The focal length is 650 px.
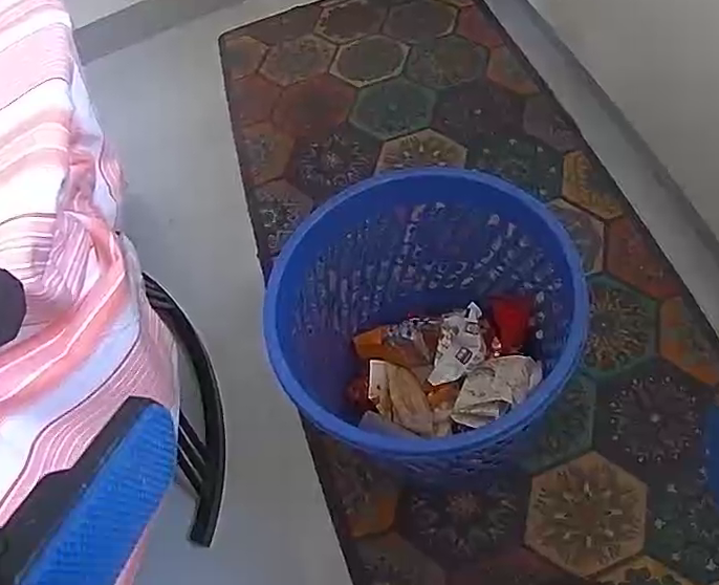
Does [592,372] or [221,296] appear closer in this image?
[592,372]

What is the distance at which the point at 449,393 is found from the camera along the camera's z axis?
2.115 ft

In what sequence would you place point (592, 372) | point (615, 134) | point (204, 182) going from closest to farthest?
1. point (592, 372)
2. point (615, 134)
3. point (204, 182)

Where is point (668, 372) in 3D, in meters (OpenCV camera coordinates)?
(0.342, 0.098, 0.666)

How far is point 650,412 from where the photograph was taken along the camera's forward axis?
0.650 meters

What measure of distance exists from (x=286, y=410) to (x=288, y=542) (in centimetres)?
15.5

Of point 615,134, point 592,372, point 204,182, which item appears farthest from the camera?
point 204,182

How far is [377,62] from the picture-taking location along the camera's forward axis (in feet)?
3.296

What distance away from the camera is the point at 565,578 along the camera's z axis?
1.926ft

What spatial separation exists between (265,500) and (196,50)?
811 mm

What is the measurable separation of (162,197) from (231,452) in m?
0.416

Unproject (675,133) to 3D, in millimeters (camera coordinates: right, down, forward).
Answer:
(345, -169, 633)

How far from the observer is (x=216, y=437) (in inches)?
28.23

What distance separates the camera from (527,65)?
36.99 inches

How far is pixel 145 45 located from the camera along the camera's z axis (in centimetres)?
114.7

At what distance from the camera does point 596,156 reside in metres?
0.828

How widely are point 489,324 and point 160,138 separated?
642 millimetres

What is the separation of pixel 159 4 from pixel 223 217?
495 mm

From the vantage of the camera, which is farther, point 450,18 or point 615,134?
point 450,18

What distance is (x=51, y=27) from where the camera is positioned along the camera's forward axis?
445mm

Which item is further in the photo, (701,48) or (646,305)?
(646,305)

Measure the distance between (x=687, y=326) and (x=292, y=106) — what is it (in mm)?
666

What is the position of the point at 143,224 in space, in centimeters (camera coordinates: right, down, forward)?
(-32.4, -9.3, 92.5)
